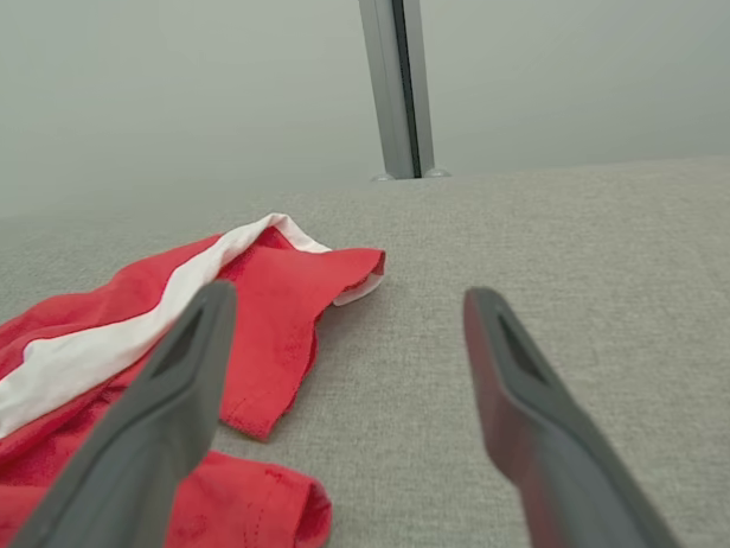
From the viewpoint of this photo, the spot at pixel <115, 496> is 2.6 inches away.
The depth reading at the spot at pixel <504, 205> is 14.7 inches.
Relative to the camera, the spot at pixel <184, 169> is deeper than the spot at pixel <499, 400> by 27.8 inches.
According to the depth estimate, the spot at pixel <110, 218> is 18.2 inches from the camera.
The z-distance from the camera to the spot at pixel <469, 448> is 8.4 inches.
